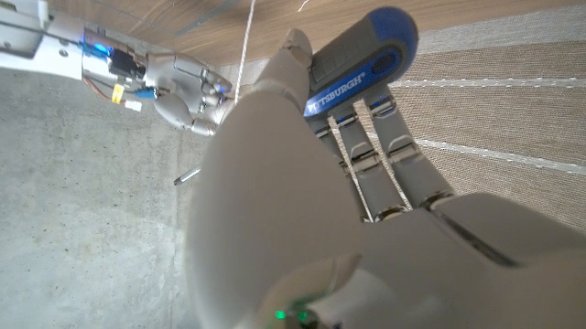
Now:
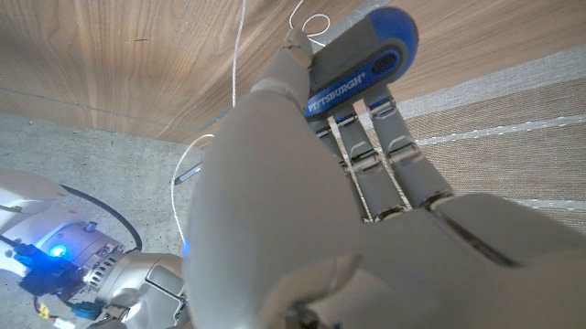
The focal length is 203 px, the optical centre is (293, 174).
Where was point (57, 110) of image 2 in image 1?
out of view
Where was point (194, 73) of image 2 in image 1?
out of view
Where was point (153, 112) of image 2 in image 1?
[123, 0]
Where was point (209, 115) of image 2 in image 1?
[189, 15]
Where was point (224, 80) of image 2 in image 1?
out of view
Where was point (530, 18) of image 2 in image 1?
out of view
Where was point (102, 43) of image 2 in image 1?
out of view
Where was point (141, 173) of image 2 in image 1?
hidden
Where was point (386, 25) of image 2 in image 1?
on the gripper
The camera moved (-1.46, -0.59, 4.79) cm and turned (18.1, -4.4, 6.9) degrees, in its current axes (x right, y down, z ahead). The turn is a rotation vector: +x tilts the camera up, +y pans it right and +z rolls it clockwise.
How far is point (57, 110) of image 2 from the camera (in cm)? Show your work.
Match in image 1: out of view, so can't triangulate
Depth by eye ≈ 54.5 cm
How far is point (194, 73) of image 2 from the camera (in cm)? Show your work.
Match in image 1: out of view, so can't triangulate
Depth by eye ≈ 37.1 cm
